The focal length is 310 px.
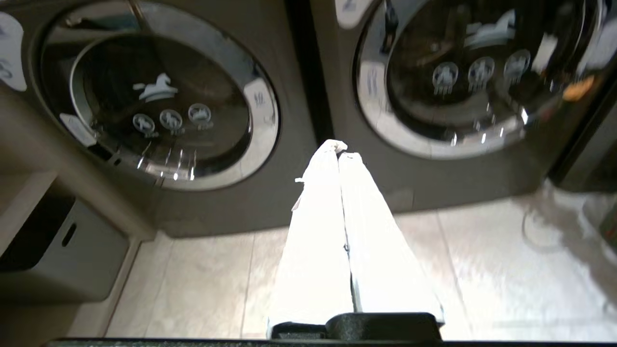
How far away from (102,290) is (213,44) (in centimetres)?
96.0

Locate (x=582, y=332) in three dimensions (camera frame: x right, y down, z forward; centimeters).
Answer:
(71.6, 41.6, 81.8)

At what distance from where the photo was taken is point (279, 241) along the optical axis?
1.160m

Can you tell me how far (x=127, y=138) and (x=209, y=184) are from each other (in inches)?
9.99

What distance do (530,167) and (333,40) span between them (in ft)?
2.500

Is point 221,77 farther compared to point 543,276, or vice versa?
point 543,276

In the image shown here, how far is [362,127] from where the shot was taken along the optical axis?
32.40 inches

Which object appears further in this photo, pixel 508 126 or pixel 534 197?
pixel 534 197

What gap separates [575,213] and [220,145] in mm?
1153

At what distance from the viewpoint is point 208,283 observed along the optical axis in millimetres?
1115

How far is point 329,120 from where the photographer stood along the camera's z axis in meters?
0.864

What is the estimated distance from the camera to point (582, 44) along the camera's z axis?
0.644 metres

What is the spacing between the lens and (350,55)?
2.177 ft

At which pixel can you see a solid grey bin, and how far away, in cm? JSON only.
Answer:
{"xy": [57, 255], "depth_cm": 92.5}

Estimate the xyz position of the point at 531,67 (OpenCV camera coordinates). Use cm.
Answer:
(49.2, -23.7, 69.1)

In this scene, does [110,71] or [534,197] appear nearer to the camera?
[110,71]

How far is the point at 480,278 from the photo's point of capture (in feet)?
3.115

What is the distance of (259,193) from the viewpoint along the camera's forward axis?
1.020 meters
